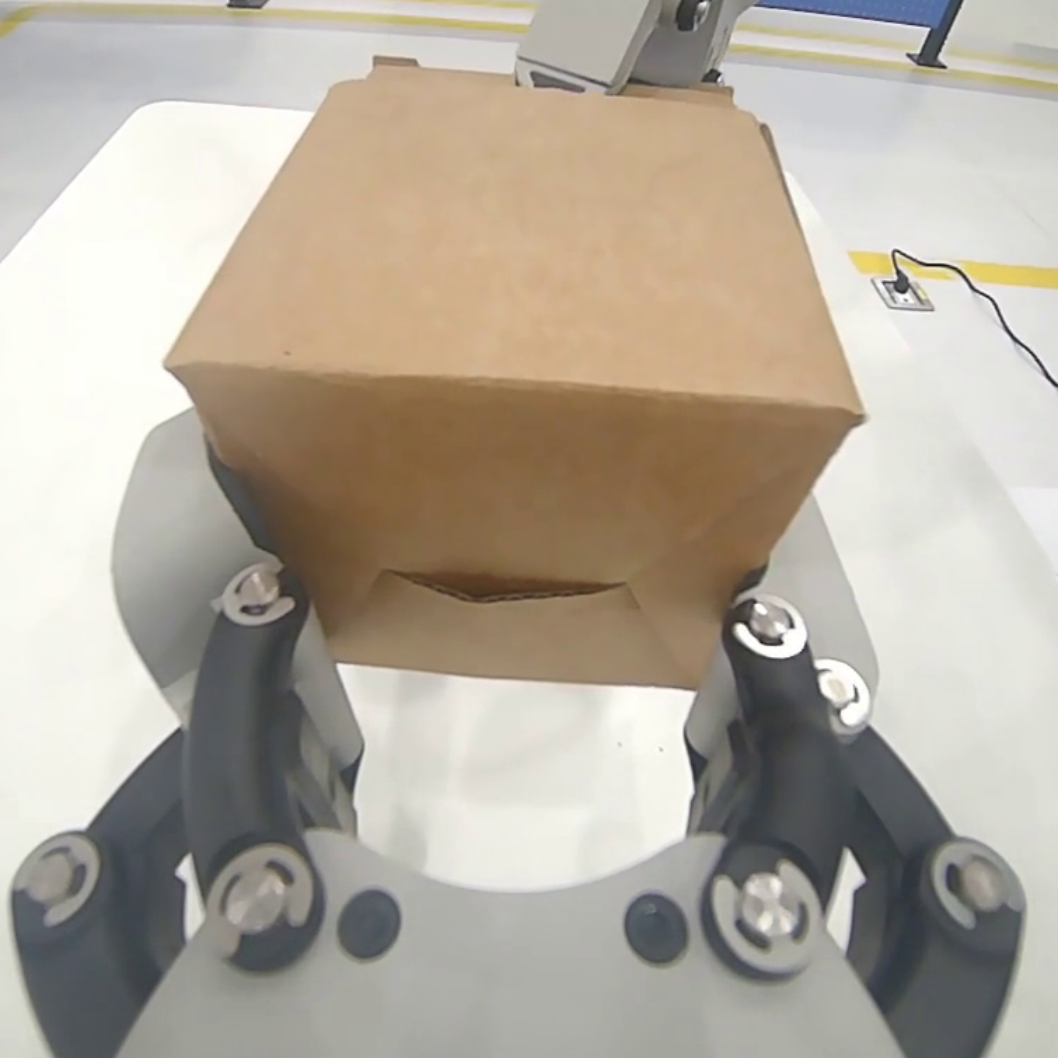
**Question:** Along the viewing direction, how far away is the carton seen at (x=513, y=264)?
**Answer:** Approximately 3.5 inches.

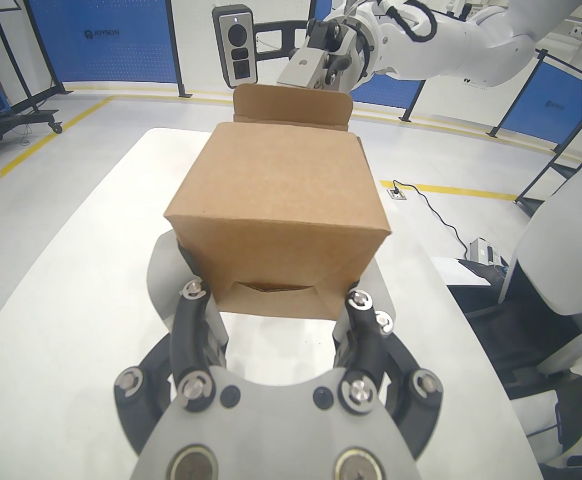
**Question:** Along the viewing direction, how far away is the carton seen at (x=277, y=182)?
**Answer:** Approximately 3.5 inches.

